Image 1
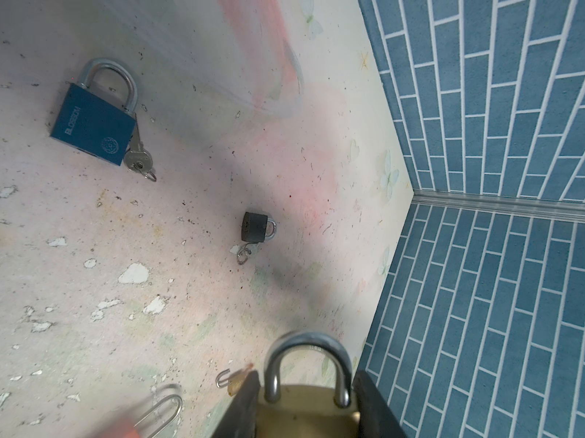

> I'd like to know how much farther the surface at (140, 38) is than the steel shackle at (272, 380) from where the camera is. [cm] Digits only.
12.1
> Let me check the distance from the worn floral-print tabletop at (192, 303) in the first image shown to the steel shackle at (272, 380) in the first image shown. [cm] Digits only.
20.4
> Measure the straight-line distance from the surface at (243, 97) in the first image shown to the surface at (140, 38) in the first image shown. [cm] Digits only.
9.5
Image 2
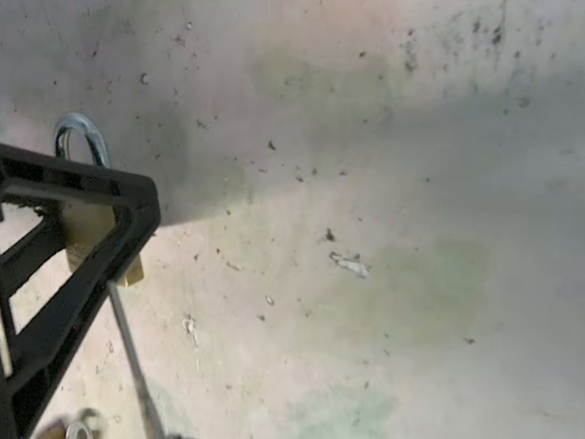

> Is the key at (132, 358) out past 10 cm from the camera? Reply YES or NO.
YES
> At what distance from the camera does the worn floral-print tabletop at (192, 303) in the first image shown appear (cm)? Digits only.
25.8
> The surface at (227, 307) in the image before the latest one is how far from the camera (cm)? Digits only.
29.1
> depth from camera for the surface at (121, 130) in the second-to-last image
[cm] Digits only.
18.8
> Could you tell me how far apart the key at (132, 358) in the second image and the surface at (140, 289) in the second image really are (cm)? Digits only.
2.3
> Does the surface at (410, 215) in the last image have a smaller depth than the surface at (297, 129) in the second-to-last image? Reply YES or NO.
YES
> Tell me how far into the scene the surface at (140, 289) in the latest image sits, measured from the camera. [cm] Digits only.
19.8
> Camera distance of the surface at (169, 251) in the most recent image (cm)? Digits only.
19.5
